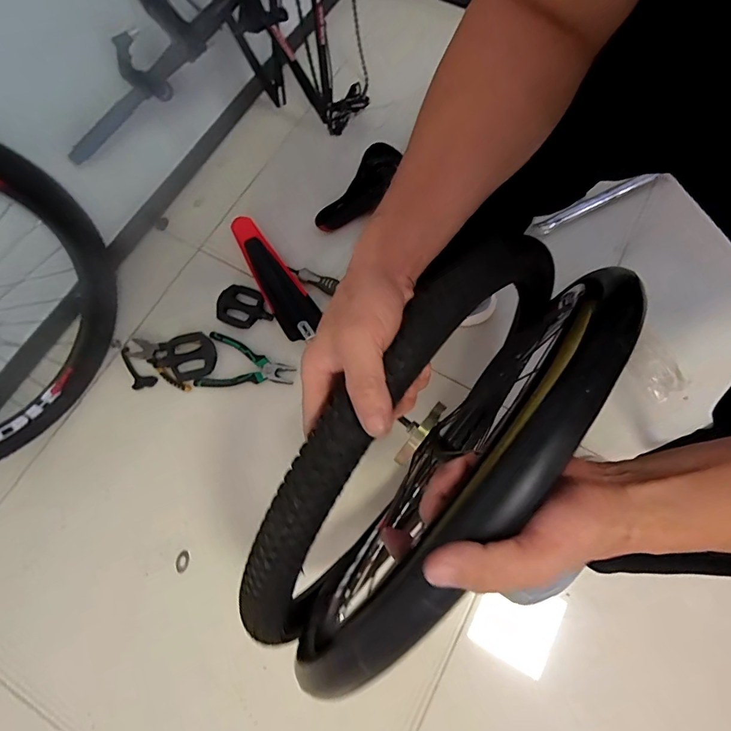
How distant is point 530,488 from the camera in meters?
0.252

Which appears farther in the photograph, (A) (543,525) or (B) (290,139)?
(B) (290,139)

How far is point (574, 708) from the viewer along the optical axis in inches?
26.53

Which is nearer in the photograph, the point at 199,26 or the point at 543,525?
the point at 543,525

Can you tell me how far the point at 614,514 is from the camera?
0.842 feet

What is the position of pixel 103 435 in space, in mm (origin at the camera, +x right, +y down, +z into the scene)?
(-473, 126, 781)

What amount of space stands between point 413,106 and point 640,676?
3.862 ft

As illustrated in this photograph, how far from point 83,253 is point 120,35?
14.28 inches

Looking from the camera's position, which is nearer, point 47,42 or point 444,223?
point 444,223

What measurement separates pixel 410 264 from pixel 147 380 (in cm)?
68.3

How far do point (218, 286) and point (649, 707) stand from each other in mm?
1030

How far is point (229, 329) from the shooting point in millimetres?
857

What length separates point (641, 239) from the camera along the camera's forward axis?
1001 mm

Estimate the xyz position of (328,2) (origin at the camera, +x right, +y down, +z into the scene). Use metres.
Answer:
(-0.095, -0.936, 1.114)

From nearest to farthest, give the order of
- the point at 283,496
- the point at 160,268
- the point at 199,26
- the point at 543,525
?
the point at 543,525
the point at 283,496
the point at 199,26
the point at 160,268

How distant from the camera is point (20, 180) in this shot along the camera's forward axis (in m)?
0.629

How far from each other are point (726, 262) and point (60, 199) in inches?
50.75

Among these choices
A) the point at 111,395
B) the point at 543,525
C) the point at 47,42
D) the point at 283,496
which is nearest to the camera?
the point at 543,525

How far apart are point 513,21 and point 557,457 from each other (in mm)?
282

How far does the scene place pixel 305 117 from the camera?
3.433 feet

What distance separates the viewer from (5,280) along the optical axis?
25.48 inches

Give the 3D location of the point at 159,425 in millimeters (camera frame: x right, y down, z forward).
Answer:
(-384, 111, 804)

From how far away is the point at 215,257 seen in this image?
925mm
